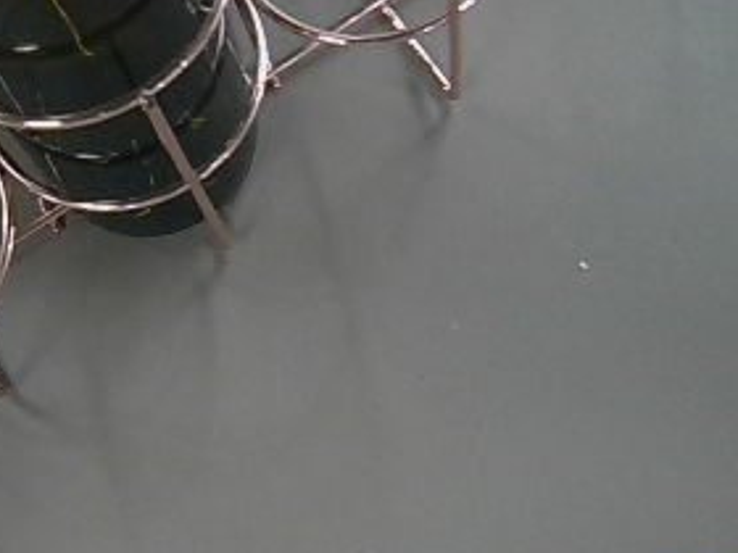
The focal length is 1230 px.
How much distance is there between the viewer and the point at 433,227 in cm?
39.8

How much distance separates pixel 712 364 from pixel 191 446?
161 mm

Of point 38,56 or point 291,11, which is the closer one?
point 38,56

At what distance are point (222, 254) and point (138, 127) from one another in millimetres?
77

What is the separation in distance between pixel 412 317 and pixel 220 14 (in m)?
0.122

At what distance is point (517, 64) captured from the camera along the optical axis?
41.3 cm

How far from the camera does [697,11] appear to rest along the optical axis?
1.364 feet

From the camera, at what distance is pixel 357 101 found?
1.353ft

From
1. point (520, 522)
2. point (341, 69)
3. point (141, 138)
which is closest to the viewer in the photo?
point (141, 138)

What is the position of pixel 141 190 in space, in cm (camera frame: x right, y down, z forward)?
(-6.6, -2.5, 35.6)

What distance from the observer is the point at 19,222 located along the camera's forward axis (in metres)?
0.404

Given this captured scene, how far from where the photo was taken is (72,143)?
1.096 ft

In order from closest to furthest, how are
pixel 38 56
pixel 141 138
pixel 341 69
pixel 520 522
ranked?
pixel 38 56 < pixel 141 138 < pixel 520 522 < pixel 341 69

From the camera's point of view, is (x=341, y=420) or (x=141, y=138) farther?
(x=341, y=420)

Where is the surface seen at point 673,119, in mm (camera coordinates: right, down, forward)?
(95, -49, 405)

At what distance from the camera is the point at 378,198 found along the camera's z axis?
40.2cm

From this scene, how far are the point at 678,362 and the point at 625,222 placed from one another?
0.047 m

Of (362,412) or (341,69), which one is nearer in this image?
(362,412)

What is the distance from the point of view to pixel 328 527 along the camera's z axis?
1.216 ft

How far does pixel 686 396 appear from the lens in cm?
37.8

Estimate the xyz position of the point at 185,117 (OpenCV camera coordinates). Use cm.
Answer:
(-5.0, -4.4, 33.6)

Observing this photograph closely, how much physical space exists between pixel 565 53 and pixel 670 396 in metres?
0.117

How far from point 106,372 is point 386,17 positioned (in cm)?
15.1
